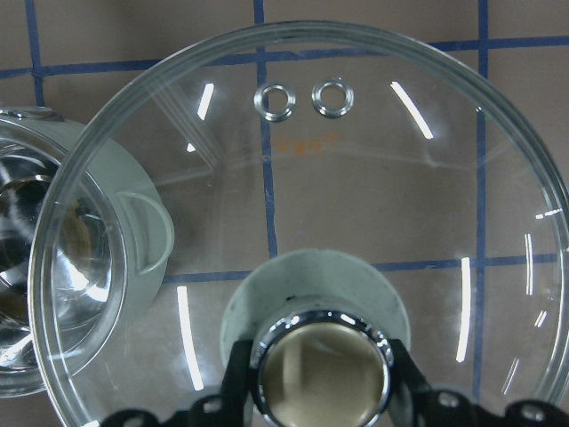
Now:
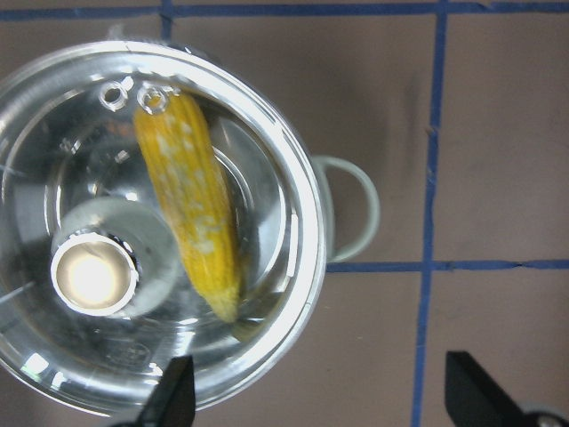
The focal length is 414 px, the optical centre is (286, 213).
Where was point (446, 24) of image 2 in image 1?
[266, 70]
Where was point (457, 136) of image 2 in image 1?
[287, 162]
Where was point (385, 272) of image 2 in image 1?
[239, 280]
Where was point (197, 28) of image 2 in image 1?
[63, 85]
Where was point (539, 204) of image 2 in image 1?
[364, 216]
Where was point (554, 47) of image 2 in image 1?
[361, 84]
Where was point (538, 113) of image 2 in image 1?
[353, 139]
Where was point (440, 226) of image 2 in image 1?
[281, 238]
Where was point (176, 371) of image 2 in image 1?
on the gripper
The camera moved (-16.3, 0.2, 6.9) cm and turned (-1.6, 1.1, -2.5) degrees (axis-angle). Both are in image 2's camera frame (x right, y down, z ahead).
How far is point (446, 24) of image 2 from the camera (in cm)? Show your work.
In image 1: (266, 70)
Lens distortion: small
Without the rotation = (266, 70) rotated by (1.6, -1.1, 2.5) degrees = (264, 56)
Disparity in x = 264 - 446 = -182 px
Pixels from centre = 264 - 286 = -22 px
Depth = (focal length * move right - pixels from centre * move ahead) / disparity = (414 * (-16.3) - (-22) * 6.9) / (-182) = (-6748.2 - (-151.8)) / (-182) = -6596.4 / (-182) = 36.2 cm
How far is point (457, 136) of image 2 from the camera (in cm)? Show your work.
In image 1: (287, 162)
Lens distortion: small
Without the rotation = (287, 162) rotated by (1.6, -1.1, 2.5) degrees = (282, 150)
Disparity in x = 282 - 457 = -175 px
Pixels from centre = 282 - 286 = -4 px
Depth = (focal length * move right - pixels from centre * move ahead) / disparity = (414 * (-16.3) - (-4) * 6.9) / (-175) = (-6748.2 - (-27.6)) / (-175) = -6720.6 / (-175) = 38.4 cm
